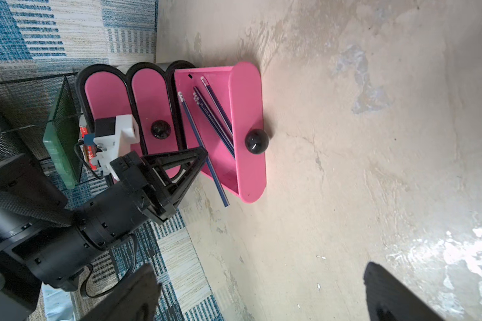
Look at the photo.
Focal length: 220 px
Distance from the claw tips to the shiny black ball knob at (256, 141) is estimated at 19 centimeters.
